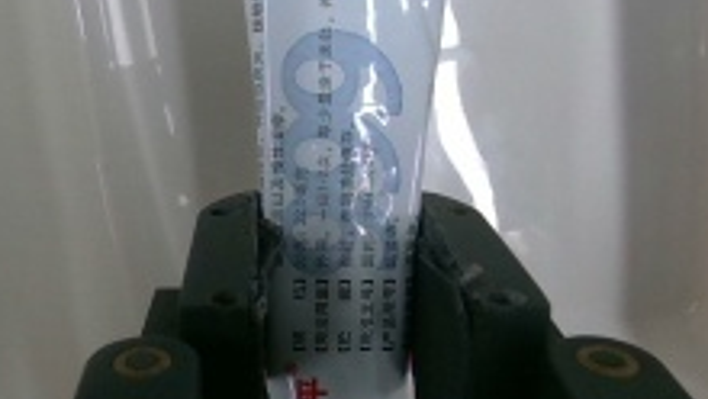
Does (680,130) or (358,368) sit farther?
(680,130)

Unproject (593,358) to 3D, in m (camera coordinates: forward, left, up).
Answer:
(0.074, -0.024, -0.016)

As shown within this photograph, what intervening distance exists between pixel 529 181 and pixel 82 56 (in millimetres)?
116

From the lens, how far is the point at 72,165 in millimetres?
171

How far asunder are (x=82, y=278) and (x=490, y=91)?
0.115m

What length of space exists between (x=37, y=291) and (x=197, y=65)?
73mm

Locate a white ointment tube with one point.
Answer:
(352, 152)

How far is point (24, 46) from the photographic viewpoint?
0.535ft

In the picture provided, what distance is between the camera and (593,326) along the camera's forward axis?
0.192m

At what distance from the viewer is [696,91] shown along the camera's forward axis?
182 millimetres

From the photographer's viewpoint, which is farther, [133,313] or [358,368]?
[133,313]

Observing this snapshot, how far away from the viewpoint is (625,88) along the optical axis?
0.181 m

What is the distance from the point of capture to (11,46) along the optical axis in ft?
0.532

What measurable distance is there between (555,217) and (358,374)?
0.346ft

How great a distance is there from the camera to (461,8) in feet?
0.568

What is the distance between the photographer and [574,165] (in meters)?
0.183

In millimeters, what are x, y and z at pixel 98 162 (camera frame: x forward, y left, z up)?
(171, 65, 9)
